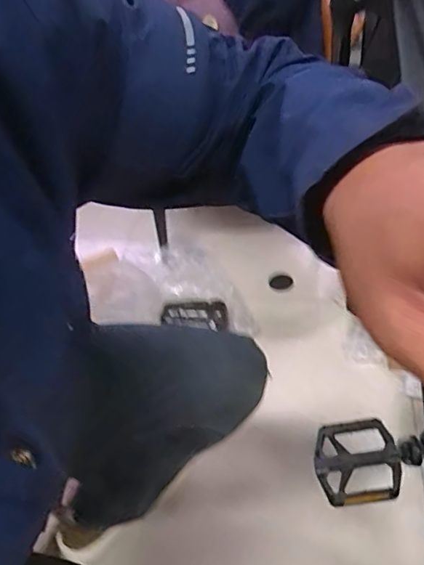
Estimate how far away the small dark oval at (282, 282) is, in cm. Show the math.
Edges: (268, 282), (293, 282)
True size ~ 7.0 cm
Size in pixels = 293 - 268 = 25 px
Focal length ~ 510 px
Distance from the camera = focal length * true size / size in pixels = 510 * 7.0 / 25 = 142.8 cm
